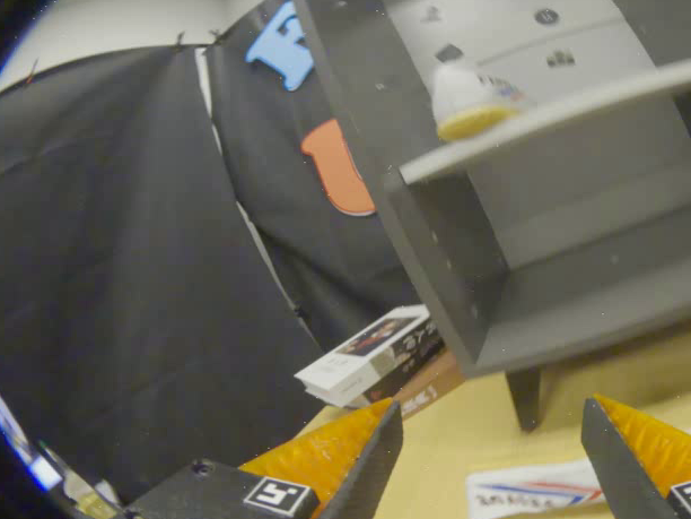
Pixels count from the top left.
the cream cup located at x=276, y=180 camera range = Not visible.
distance from the yellow sole located at x=478, y=123 to the surface at x=543, y=75 = 28.5 cm.
the surface at x=332, y=36 to the surface at x=404, y=227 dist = 24.7 cm.
the surface at x=514, y=96 camera distance = 27.0 cm.
nearer item, the surface at x=541, y=127 vs the grey shoe cabinet located at x=610, y=284 = The surface at x=541, y=127.
